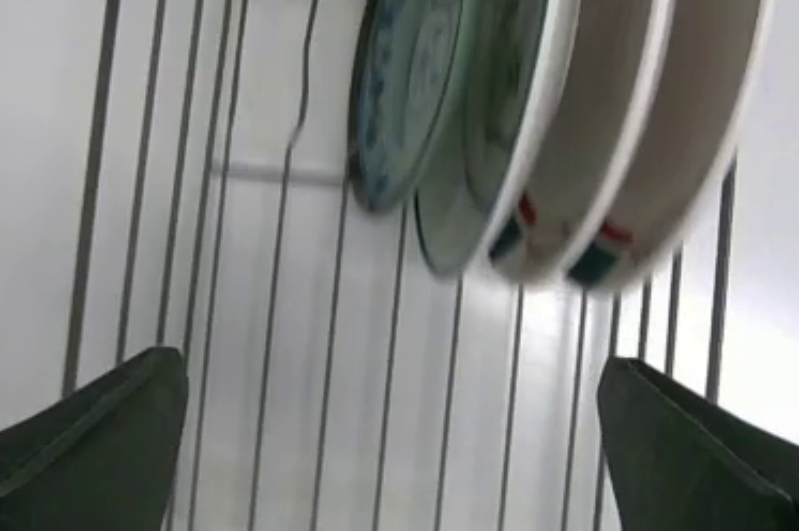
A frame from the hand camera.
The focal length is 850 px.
How much approach distance remains between the fingertips and the rack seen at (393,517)?
1. 58 millimeters
2. 96 millimeters
3. 267 millimeters
4. 160 millimeters
Answer: 2
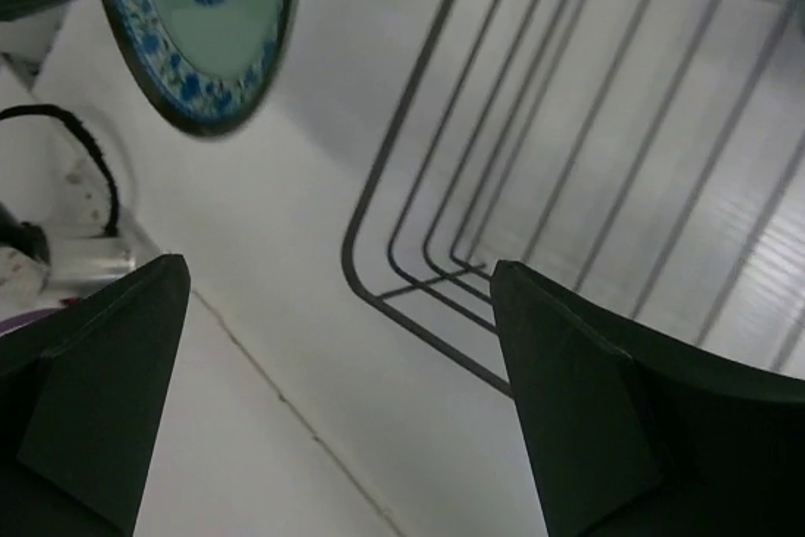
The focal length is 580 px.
How much approach distance remains between the fingertips and the rack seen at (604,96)?
1. 171 millimeters
2. 100 millimeters
3. 292 millimeters
Answer: 1
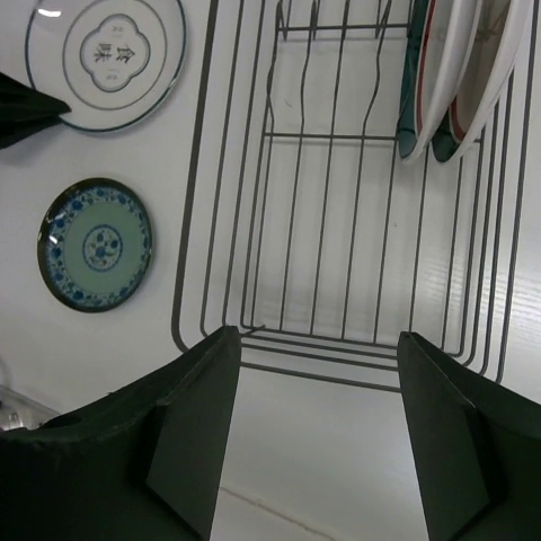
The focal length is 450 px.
How much approach distance remains between the fingertips and the small teal-patterned plate seen at (96,236)?
1. 133 millimeters
2. 616 millimeters
3. 286 millimeters
Answer: 3
